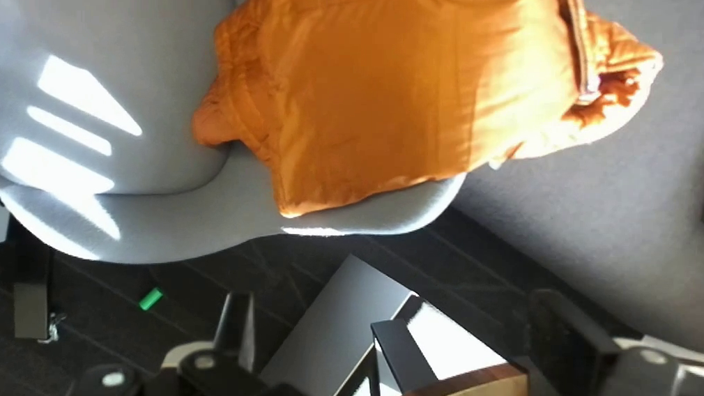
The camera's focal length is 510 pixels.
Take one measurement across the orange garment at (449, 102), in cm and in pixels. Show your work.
Actual size: about 63.1 cm
Edges: (201, 102), (644, 102)
Size in pixels = 644 - 201 = 443 px
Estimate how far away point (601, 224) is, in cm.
108.4
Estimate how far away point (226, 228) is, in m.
0.893
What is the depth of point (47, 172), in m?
0.888
